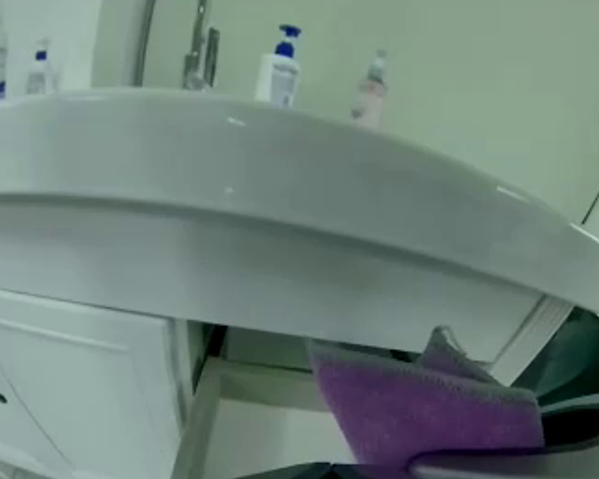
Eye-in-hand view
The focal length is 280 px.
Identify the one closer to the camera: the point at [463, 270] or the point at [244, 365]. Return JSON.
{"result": "point at [463, 270]"}
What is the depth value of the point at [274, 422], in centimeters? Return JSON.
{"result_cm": 25.3}
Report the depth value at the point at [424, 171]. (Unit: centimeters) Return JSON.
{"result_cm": 11.8}
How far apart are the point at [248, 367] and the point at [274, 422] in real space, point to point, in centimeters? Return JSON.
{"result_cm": 7.3}
